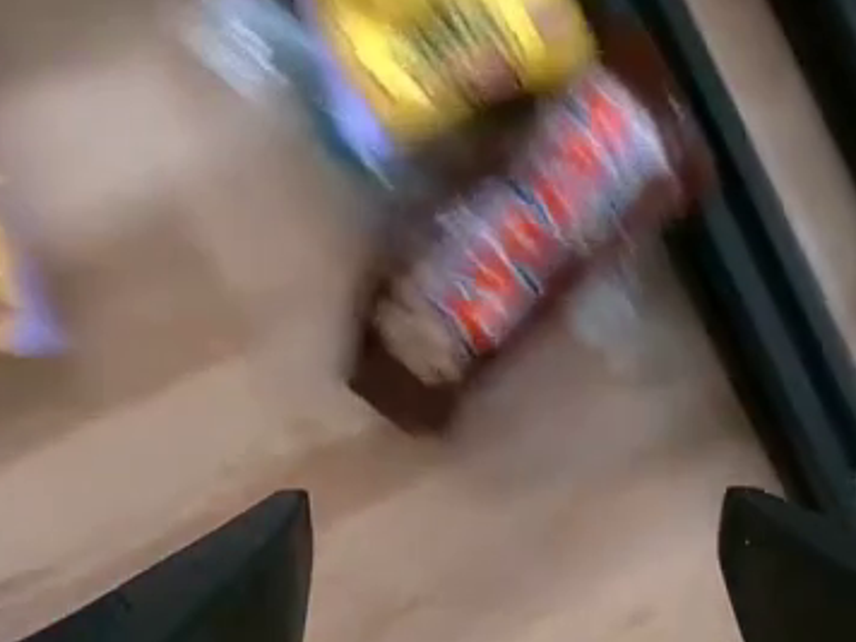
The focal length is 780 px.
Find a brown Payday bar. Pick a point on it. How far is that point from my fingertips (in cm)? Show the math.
Where the fingertips would meet: pixel (528, 520), depth ≈ 10.9 cm
Brown Payday bar: pixel (595, 179), depth ≈ 15.6 cm
Forward = object depth - fingertip depth = 15.6 - 10.9 = 4.7 cm
Right of the fingertips ≈ 1.8 cm
Down from the fingertips ≈ -6.0 cm
Distance = √(forward² + right² + down²) = √(4.7² + 1.8² + (-6.0)²) = 7.8 cm
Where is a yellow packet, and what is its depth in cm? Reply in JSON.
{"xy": [455, 30], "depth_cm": 15.6}
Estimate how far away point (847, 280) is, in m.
0.19
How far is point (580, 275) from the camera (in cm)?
16.1
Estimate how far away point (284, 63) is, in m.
0.17
